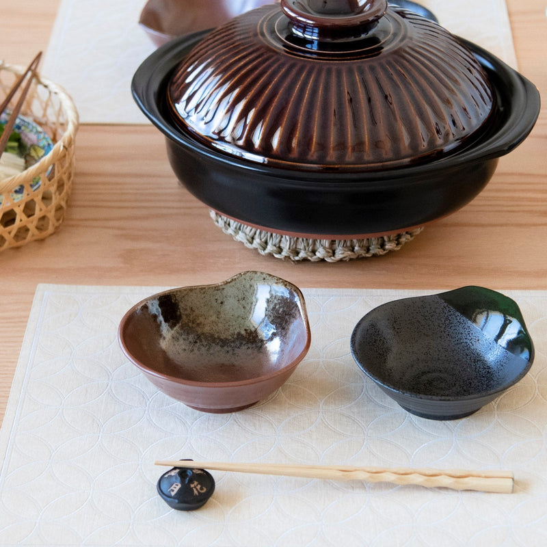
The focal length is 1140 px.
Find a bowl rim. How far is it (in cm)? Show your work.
Location: (228, 382)
Opposite edges: (120, 345), (309, 326)
Size in pixels = √((309 − 120)² + (345 − 326)²) = 190 px
Real size ≈ 12.5 cm
Distance = focal length × real size ÷ size in pixels = 1140 × 12.5 ÷ 190 = 75.0 cm
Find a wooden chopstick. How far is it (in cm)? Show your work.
Location: (368, 476)
Opposite edges: (155, 462), (511, 481)
Size in pixels = √((511 − 155)² + (481 − 462)²) = 357 px
Real size ≈ 23.1 cm
Distance = focal length × real size ÷ size in pixels = 1140 × 23.1 ÷ 357 = 73.8 cm
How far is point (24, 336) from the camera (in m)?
0.86
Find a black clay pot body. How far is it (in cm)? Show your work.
Location: (337, 187)
Opposite edges: (170, 163), (496, 165)
Size in pixels = √((496 − 170)² + (165 − 163)²) = 326 px
Real size ≈ 24.4 cm
Distance = focal length × real size ÷ size in pixels = 1140 × 24.4 ÷ 326 = 85.3 cm
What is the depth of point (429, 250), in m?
0.96
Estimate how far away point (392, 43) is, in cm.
87.1
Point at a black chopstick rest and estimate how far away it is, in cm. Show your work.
Location: (186, 487)
Opposite edges: (157, 489), (214, 487)
Size in pixels = √((214 − 157)² + (489 − 487)²) = 57 px
Real size ≈ 3.6 cm
Distance = focal length × real size ÷ size in pixels = 1140 × 3.6 ÷ 57 = 72.0 cm
